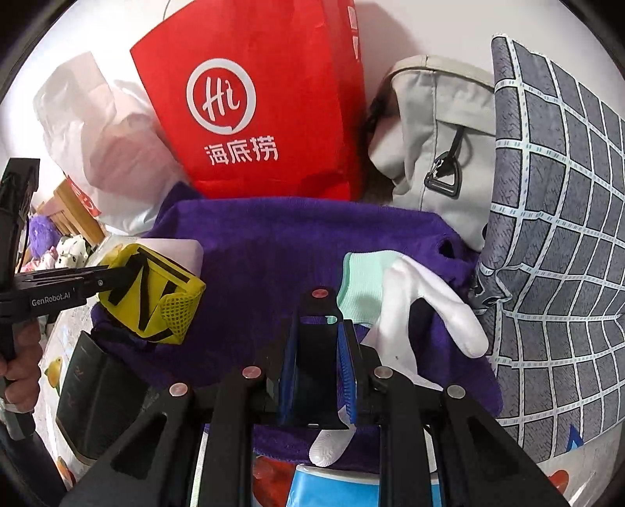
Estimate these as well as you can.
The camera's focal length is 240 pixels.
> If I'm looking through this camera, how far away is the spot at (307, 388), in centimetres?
10.4 cm.
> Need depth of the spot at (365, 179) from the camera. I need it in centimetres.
26.6 cm.
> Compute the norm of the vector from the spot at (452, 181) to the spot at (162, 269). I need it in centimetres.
26.1 cm.
